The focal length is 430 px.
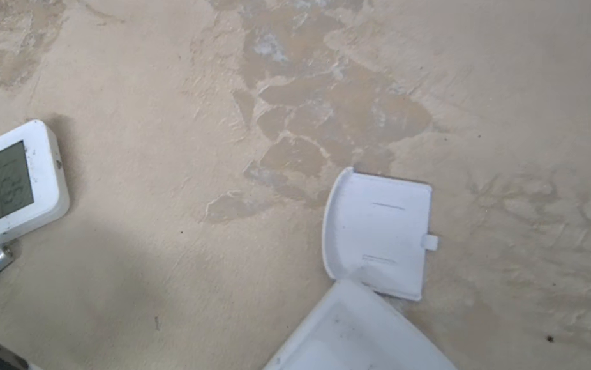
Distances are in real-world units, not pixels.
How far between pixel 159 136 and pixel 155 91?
28 mm

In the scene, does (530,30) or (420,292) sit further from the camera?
(530,30)

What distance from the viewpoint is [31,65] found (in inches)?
9.72

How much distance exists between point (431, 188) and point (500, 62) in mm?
72

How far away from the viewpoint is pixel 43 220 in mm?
200

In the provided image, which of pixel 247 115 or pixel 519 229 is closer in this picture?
pixel 519 229

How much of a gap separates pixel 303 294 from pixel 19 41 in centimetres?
23.5

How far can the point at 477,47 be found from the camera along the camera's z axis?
238 mm

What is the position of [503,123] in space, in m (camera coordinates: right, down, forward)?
(0.091, -0.026, 0.223)

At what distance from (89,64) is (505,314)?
0.244 meters

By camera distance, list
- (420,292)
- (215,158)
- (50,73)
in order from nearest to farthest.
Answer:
(420,292) → (215,158) → (50,73)

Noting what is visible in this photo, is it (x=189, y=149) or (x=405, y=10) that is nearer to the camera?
(x=189, y=149)

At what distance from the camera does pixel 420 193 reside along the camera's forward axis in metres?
0.210

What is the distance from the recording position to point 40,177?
20.2cm

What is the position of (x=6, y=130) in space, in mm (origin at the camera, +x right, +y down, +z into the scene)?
(-176, -31, 232)

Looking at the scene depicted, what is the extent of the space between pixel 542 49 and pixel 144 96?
0.200 meters

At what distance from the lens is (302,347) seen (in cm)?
17.9

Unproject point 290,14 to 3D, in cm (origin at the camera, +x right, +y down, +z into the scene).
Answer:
(-0.6, -9.0, 25.0)

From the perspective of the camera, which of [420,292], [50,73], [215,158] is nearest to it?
[420,292]

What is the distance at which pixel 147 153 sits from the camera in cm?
22.3

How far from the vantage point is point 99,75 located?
0.793 ft

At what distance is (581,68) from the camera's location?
0.232m

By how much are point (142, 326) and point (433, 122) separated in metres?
0.165
